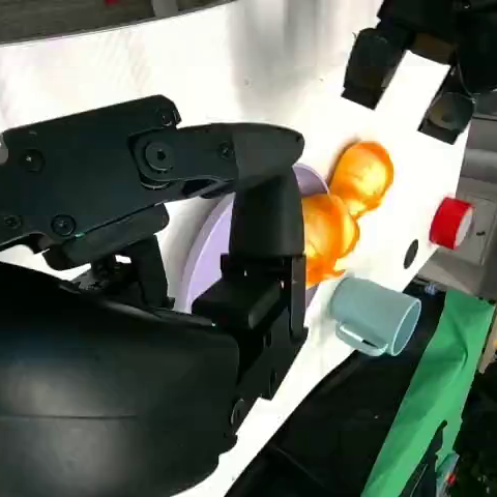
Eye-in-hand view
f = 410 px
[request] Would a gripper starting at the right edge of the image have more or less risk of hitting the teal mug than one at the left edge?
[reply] more
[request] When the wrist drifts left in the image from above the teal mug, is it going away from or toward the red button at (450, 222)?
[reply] away from
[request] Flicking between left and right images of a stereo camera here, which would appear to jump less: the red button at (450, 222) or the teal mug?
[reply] the red button
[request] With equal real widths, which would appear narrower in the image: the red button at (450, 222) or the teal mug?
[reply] the red button
